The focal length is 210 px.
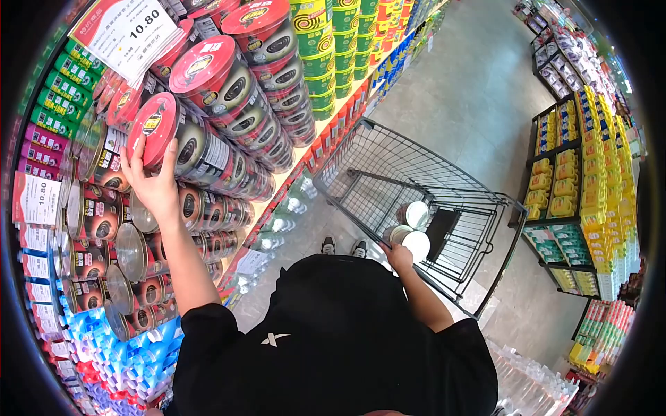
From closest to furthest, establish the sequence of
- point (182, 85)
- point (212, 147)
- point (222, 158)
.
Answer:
1. point (182, 85)
2. point (212, 147)
3. point (222, 158)

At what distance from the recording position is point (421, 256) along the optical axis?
2.818 ft

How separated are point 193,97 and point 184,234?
0.234 metres

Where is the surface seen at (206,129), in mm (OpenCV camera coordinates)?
(-226, -149, 333)

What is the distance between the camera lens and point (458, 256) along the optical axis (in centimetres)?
71.5

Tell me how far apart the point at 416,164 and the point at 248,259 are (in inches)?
34.38

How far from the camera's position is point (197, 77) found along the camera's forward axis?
0.812 feet

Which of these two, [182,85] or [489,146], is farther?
[489,146]

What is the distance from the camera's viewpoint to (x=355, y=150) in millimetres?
1047

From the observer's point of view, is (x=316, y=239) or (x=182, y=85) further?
(x=316, y=239)

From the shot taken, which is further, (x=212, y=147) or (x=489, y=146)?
(x=489, y=146)

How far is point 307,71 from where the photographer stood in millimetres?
531

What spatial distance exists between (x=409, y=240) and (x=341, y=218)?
0.652 metres

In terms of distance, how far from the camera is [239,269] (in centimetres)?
87.6

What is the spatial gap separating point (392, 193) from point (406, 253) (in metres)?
0.489

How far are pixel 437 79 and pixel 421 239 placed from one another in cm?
161.0

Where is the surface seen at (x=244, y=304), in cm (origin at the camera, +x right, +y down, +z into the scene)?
(-63.2, 72.9, 141.6)

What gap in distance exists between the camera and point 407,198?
3.543 ft

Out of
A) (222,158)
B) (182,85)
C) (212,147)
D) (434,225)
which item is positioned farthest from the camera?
(434,225)

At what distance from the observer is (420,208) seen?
982mm

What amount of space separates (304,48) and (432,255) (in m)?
0.901

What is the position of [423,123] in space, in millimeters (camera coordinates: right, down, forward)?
(831, -732, 1595)

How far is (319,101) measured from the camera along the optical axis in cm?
69.8
